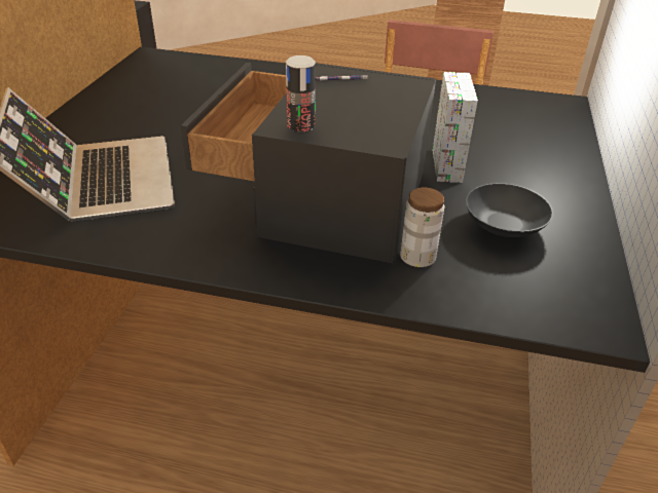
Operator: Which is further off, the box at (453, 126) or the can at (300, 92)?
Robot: The box.
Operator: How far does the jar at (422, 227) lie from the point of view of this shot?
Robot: About 1.18m.
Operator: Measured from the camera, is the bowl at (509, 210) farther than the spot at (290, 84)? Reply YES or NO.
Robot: YES.
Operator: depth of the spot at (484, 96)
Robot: About 1.91m.
